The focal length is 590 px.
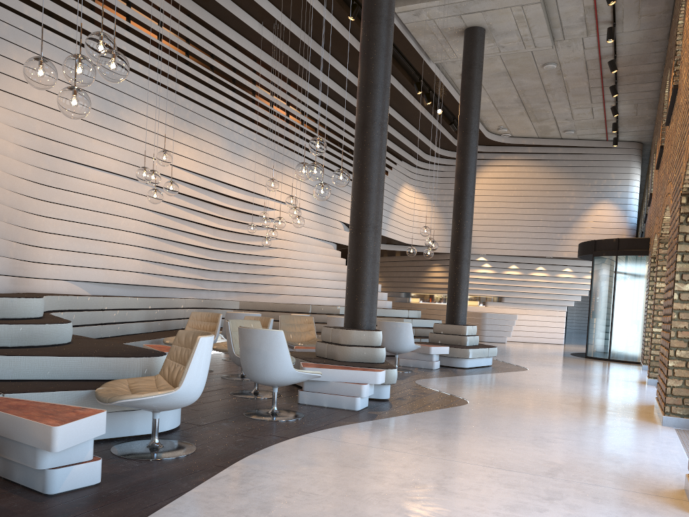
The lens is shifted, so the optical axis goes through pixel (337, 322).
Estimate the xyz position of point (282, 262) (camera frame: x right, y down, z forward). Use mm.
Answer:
(-1082, -1197, 11742)

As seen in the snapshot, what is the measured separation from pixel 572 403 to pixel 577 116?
36.8ft

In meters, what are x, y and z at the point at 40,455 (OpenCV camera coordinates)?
(-1.44, 0.64, 2.87)

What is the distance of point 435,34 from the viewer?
10921 mm

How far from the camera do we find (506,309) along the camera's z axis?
63.7 ft

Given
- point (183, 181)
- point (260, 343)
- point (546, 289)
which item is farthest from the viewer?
point (546, 289)

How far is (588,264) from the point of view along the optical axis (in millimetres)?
18518

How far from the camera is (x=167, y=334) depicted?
8.77 metres

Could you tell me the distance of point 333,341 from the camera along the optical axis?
6.73 metres

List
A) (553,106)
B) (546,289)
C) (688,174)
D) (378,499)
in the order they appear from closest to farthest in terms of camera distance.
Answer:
(378,499) → (688,174) → (553,106) → (546,289)

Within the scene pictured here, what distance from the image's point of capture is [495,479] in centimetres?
357

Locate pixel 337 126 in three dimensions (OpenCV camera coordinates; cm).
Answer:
(0, -455, 1374)

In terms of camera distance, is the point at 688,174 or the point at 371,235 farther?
the point at 371,235

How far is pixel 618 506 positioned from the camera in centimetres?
320

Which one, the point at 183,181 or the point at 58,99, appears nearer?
the point at 58,99

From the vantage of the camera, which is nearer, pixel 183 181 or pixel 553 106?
pixel 183 181

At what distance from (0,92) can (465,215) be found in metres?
7.31

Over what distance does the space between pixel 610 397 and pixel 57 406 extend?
6.54 metres

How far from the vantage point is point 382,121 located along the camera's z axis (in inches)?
263

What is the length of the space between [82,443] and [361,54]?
541 centimetres

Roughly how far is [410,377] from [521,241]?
1112 centimetres

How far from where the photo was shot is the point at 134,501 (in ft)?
9.45

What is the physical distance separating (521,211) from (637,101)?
4.60 meters
